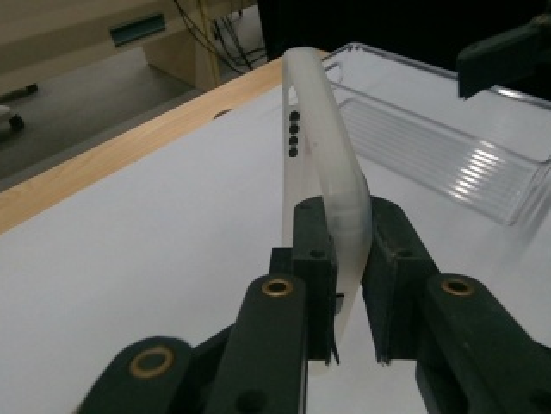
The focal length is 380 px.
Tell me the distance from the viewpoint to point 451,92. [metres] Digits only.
0.49
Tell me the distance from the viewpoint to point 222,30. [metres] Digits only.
1.79
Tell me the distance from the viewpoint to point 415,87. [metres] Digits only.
0.50
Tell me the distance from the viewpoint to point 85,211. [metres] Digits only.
0.38
